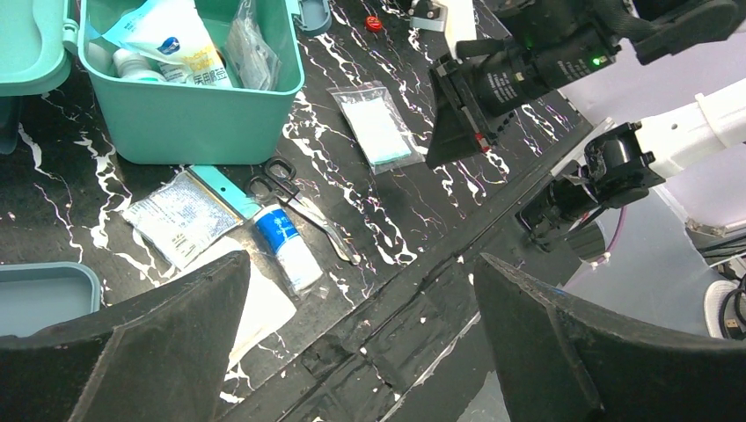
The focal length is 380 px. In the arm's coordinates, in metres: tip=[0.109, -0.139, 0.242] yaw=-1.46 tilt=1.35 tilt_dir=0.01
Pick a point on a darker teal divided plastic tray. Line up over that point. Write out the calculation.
Darker teal divided plastic tray: pixel (50, 292)
Where the gripper would land: (259, 337)
Gap right in the image ≈ -0.162 m
Gap up in the image ≈ 0.024 m
Image right, in the arm's axes = (cos(yaw), sin(yaw)) = (cos(-1.46), sin(-1.46)) = (0.111, -0.994)
Image up, in the arm's axes = (-sin(yaw), cos(yaw)) = (0.994, 0.111)
Move = gap right · image right + gap up · image up = -0.162 · (0.111, -0.994) + 0.024 · (0.994, 0.111) = (0.006, 0.164) m
New position = tip + move = (0.109, -0.139) + (0.006, 0.164) = (0.115, 0.025) m
Distance to move = √(0.006² + 0.164²) = 0.164 m
Lined up before moving (within 0.02 m)? 0.164 ≥ 0.02, so no
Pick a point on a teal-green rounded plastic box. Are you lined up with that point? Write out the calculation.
Teal-green rounded plastic box: pixel (177, 123)
Where the gripper would land: (259, 337)
Gap right in the image ≈ -0.098 m
Gap up in the image ≈ 0.157 m
Image right, in the arm's axes = (cos(yaw), sin(yaw)) = (cos(-1.46), sin(-1.46)) = (0.111, -0.994)
Image up, in the arm's axes = (-sin(yaw), cos(yaw)) = (0.994, 0.111)
Move = gap right · image right + gap up · image up = -0.098 · (0.111, -0.994) + 0.157 · (0.994, 0.111) = (0.145, 0.115) m
New position = tip + move = (0.109, -0.139) + (0.145, 0.115) = (0.254, -0.024) m
Distance to move = √(0.145² + 0.115²) = 0.185 m
Lined up (within 0.02 m)? 0.185 ≥ 0.02, so no
